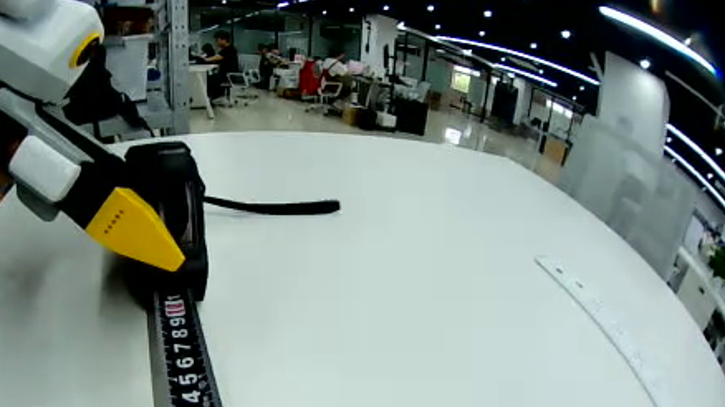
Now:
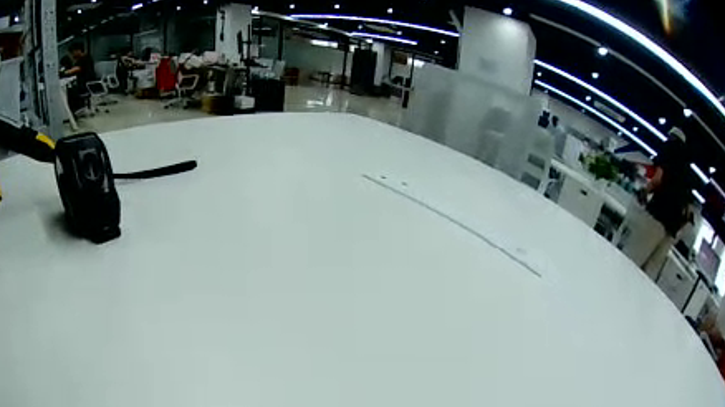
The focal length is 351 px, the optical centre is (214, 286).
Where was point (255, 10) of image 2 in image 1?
[401, 26]
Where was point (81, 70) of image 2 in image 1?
[224, 59]
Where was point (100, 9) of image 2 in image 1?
[244, 2]
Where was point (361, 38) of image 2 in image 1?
[504, 72]
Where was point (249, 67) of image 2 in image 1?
[393, 83]
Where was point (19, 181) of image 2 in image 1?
hidden
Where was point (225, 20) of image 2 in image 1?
[372, 31]
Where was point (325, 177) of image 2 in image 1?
[496, 259]
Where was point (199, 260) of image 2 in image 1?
out of view
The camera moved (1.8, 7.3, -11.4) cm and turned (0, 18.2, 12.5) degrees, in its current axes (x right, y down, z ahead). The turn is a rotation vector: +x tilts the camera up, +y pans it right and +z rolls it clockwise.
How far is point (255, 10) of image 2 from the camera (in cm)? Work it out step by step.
Match in image 1: (401, 26)
Lens distortion: too large to triangulate
Estimated depth ~ 488.5 cm
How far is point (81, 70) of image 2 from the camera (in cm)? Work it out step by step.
Match in image 1: (224, 59)
Lens distortion: too large to triangulate
Estimated depth ~ 421.6 cm
